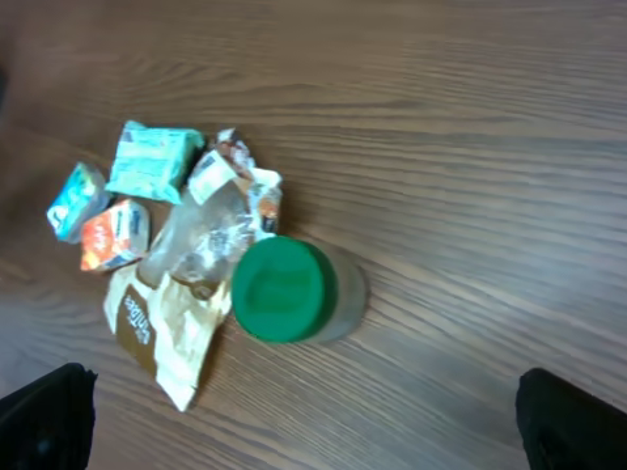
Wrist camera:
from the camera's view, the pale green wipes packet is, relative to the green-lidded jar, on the left.
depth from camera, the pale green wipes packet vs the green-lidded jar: farther
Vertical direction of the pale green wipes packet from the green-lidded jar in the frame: up
